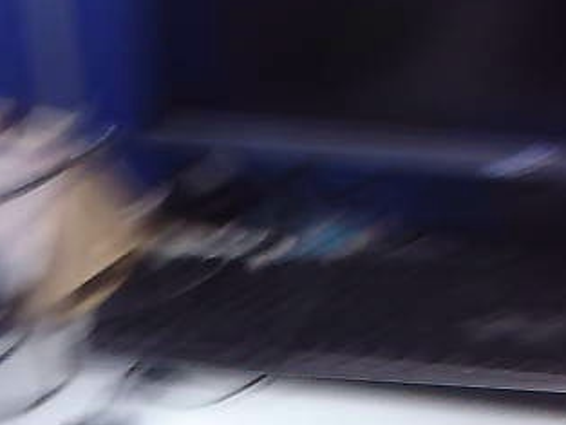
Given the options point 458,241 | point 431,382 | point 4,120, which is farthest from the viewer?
point 4,120

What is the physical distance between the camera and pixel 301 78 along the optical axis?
0.610 m

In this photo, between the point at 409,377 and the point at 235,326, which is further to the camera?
the point at 235,326

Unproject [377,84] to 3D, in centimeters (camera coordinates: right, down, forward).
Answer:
(6.6, -9.0, 58.5)

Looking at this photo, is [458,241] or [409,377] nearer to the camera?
[409,377]

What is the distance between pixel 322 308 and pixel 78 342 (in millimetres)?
187

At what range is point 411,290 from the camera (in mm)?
597

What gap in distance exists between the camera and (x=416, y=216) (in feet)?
2.394

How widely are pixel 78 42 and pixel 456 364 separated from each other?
0.562 metres

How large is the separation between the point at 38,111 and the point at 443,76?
0.490 m

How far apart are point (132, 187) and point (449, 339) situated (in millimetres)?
384

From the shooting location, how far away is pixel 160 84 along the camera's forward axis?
2.203 feet

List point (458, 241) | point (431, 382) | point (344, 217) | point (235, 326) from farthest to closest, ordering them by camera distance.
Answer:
point (344, 217)
point (458, 241)
point (235, 326)
point (431, 382)

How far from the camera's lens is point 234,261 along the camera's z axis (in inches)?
25.76

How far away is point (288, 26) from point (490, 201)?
22.5cm

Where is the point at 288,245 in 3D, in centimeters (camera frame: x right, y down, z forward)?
(0.5, 2.8, 71.6)

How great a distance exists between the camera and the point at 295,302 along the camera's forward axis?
595 millimetres

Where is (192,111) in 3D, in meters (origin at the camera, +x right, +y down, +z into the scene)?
(-0.074, -0.082, 0.665)

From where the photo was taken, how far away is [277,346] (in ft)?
1.857

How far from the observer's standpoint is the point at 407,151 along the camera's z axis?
1.926 feet

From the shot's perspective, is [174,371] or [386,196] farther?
[386,196]

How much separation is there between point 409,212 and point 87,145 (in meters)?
0.286

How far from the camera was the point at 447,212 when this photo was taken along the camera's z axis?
2.327ft
